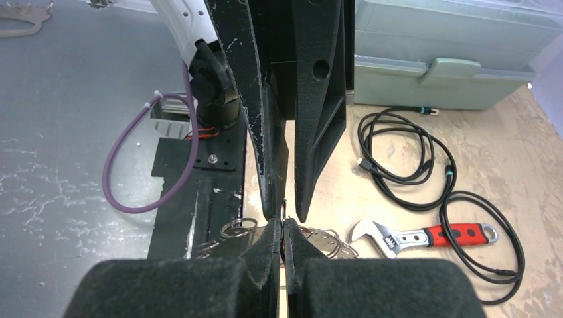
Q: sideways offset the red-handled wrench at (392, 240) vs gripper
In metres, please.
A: right: 0.154 m
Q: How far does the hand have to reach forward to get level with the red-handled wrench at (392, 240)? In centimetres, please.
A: about 12.0 cm
